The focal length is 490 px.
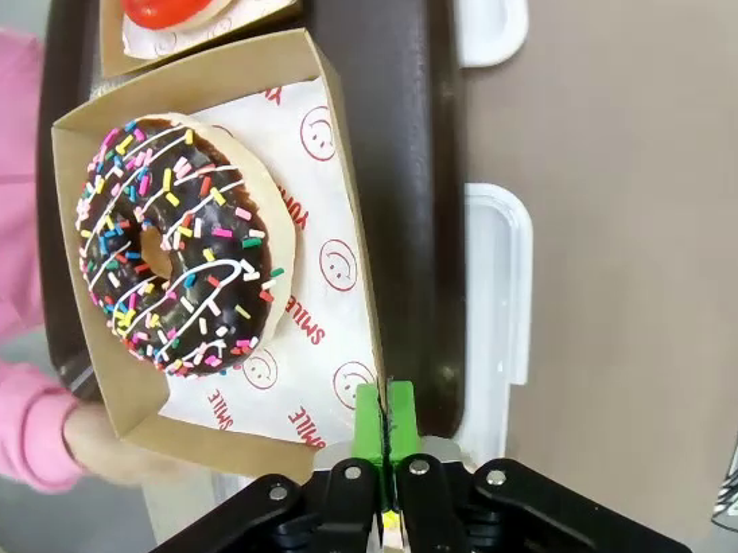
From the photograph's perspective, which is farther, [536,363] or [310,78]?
[536,363]

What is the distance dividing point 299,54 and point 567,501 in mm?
144

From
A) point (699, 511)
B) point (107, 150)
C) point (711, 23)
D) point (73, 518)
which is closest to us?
point (107, 150)

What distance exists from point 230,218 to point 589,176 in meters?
0.37

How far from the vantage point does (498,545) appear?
9.6 centimetres

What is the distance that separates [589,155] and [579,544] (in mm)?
395

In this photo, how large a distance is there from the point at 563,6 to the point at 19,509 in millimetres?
3306

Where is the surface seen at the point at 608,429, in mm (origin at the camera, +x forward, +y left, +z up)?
(432, -239, -155)

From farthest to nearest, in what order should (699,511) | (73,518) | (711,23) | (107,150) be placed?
(73,518) > (699,511) > (711,23) > (107,150)

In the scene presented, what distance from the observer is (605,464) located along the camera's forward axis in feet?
1.44

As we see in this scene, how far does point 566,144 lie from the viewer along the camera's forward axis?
0.41m

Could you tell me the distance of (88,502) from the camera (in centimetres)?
188.9

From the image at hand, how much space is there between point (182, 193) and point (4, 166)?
42.9 centimetres

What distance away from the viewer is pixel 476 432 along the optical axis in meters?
0.46

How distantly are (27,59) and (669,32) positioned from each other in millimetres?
674

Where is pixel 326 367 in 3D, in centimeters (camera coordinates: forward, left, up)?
(17.3, 1.5, -3.3)

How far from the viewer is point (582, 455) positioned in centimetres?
44.2

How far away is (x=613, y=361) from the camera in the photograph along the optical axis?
0.42 metres

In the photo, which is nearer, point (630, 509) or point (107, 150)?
point (107, 150)

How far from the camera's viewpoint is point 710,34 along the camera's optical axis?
0.35m

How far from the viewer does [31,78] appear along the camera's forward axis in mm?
416

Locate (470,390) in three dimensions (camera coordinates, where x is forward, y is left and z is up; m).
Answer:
(0.458, -0.098, -0.111)

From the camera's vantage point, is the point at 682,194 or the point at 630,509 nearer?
the point at 682,194
